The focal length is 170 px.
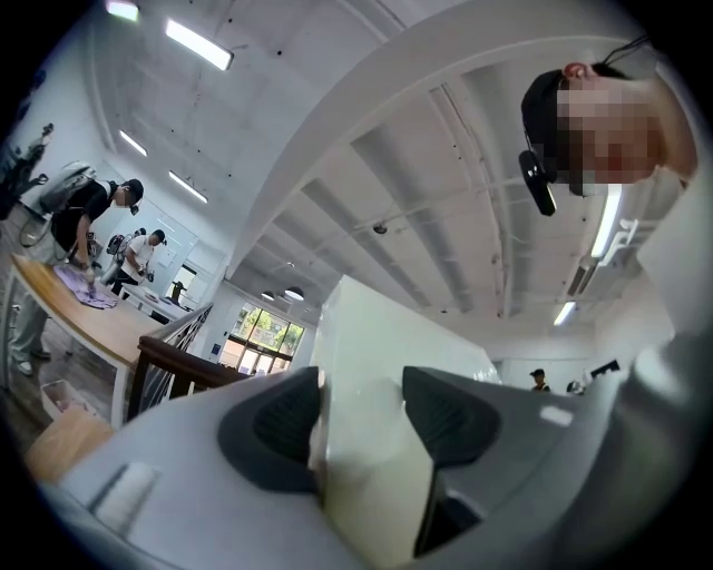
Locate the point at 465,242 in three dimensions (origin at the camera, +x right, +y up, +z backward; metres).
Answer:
(1.902, 0.773, -2.726)

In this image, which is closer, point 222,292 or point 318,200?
point 318,200

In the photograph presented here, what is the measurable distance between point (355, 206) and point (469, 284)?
326.9 centimetres

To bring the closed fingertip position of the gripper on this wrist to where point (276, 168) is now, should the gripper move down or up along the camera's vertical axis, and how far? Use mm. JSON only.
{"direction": "up", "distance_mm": 856}

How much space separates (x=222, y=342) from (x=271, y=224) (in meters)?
4.740

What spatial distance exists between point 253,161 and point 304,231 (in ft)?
6.348

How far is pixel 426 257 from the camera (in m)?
3.301

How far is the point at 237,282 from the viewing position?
5.513 meters

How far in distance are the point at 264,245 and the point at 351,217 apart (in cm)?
288.9

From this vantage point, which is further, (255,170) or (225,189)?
(225,189)

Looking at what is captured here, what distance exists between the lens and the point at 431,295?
5.012 m

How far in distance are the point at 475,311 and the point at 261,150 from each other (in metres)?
6.766

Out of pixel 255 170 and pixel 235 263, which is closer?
pixel 255 170

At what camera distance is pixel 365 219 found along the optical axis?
10.292 feet

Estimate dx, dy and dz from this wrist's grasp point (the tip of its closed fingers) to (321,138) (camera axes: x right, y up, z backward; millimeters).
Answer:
(-217, 842, -618)

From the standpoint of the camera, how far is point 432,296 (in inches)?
197.56

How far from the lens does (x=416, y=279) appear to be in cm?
450.9

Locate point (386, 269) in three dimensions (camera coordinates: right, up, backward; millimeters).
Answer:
(668, 380, -4309)

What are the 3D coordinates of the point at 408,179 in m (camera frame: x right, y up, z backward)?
(0.676, 1.479, -2.102)

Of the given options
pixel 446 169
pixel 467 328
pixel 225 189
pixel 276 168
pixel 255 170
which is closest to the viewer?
pixel 276 168

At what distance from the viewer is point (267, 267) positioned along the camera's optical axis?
18.606 ft

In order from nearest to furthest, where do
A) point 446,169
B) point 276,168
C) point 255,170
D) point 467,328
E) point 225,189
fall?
point 276,168
point 446,169
point 255,170
point 225,189
point 467,328

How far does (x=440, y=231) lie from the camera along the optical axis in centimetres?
272.6

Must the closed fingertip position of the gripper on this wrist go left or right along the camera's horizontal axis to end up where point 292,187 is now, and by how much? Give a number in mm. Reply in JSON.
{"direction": "left", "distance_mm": 508}

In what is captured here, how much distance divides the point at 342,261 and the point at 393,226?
2.160m

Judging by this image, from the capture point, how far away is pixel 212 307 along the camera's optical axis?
489.8cm

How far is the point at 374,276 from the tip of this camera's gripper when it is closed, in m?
4.893
